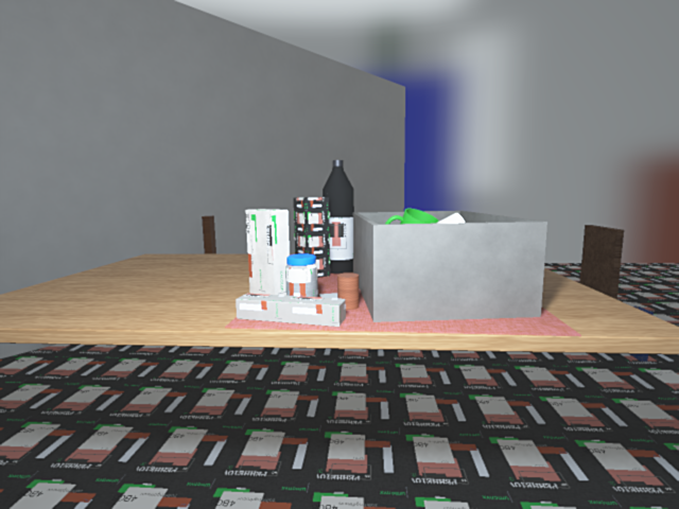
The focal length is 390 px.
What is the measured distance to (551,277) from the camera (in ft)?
3.33

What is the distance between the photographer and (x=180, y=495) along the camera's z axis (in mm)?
1308

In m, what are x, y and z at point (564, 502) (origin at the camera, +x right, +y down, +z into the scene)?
(0.729, 0.801, 1.257)

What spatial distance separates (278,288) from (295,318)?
0.14m

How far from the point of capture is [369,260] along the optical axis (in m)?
0.71

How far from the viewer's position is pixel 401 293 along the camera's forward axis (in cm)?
67.4

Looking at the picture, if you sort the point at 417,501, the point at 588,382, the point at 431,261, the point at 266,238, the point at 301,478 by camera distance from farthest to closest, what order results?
1. the point at 588,382
2. the point at 301,478
3. the point at 417,501
4. the point at 266,238
5. the point at 431,261

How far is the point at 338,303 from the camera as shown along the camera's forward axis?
26.15 inches

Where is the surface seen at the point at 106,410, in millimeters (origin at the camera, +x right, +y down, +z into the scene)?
(-1094, 735, 1828)

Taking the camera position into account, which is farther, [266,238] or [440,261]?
[266,238]

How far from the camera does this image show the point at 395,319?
2.234 ft

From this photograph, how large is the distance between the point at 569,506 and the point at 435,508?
1.399ft

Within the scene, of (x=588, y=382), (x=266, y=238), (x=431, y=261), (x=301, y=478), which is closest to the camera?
(x=431, y=261)

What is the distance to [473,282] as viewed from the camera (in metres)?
0.68

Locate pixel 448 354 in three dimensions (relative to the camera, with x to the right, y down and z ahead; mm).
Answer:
(669, 617, 2395)

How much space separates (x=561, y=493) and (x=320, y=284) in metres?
1.11

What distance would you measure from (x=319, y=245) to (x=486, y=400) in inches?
52.99

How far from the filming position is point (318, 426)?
1680mm

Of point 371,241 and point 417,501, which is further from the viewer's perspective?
point 417,501

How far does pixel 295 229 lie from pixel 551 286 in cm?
64.9

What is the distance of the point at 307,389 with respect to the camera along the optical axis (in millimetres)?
1997

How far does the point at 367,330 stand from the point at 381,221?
460mm
